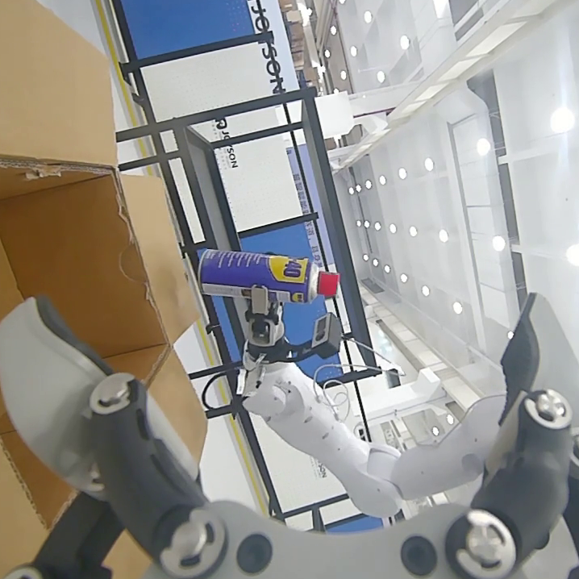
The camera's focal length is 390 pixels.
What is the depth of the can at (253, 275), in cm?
53.9
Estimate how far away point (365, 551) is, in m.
0.060
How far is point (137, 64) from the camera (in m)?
2.704
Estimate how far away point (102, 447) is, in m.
0.074
